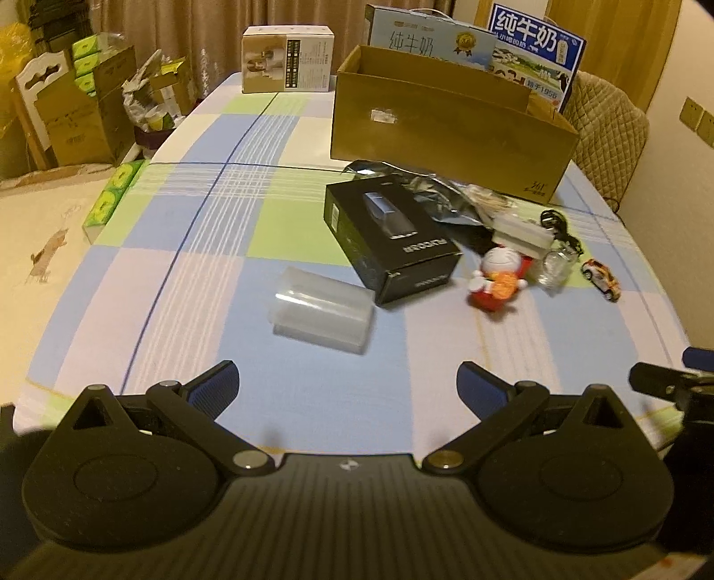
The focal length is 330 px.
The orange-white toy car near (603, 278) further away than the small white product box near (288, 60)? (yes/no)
no
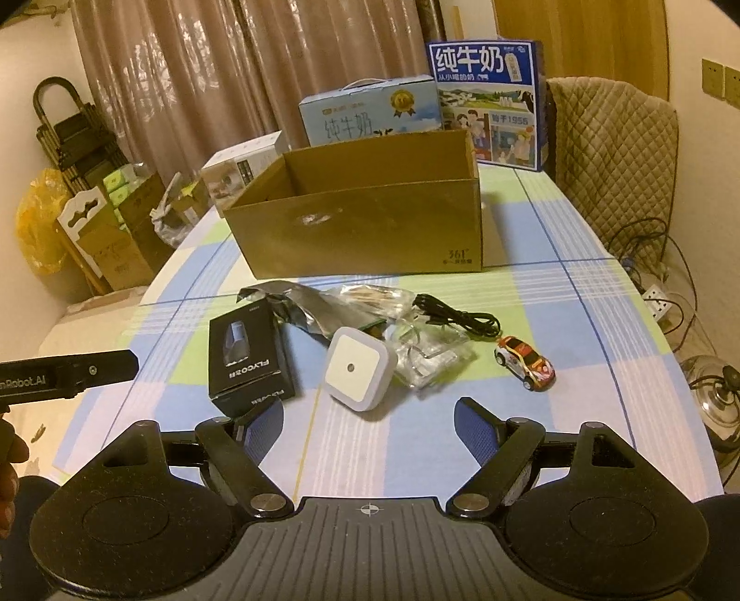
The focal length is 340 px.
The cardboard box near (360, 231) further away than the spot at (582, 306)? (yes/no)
yes
